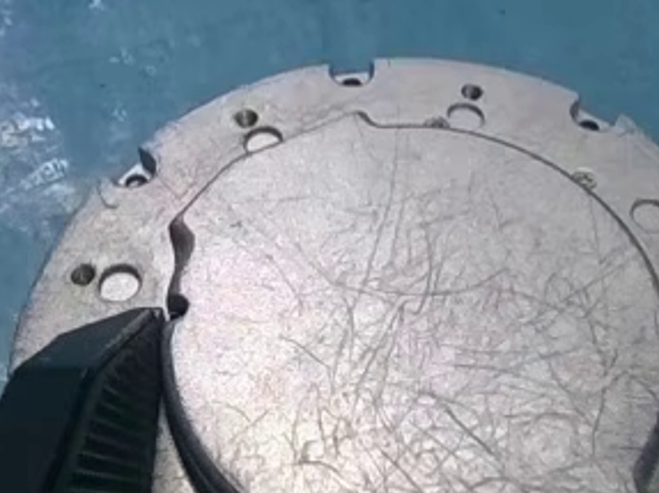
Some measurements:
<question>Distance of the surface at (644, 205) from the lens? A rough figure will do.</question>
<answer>12 centimeters</answer>
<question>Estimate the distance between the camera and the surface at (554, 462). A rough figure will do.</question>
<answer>9 centimeters</answer>
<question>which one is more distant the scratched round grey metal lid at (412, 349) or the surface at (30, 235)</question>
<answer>the surface at (30, 235)</answer>
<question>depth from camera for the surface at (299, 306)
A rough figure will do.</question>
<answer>10 centimeters</answer>
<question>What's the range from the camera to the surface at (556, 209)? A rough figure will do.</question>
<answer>11 centimeters</answer>
